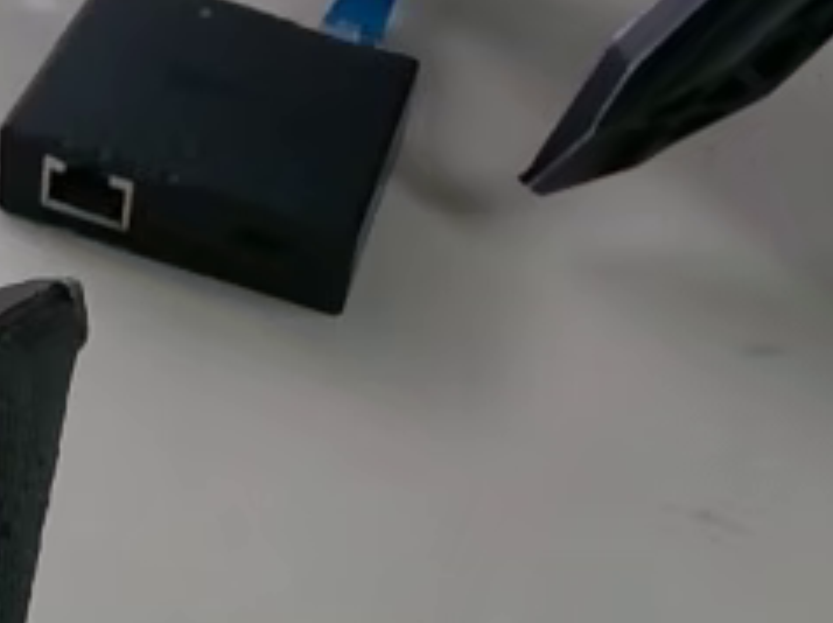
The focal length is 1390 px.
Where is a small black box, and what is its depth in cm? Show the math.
Position in the image: (208, 134)
Edges: (35, 81), (379, 189)
Span in pixels = sqrt((379 - 35)^2 + (189 - 81)^2) = 361 px
Actual span: about 5.4 cm
Distance = focal length * actual span / span in pixels = 1390 * 5.4 / 361 = 20.8 cm
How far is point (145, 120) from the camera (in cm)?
20.6
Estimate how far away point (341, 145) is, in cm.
21.2
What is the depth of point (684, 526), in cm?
19.4
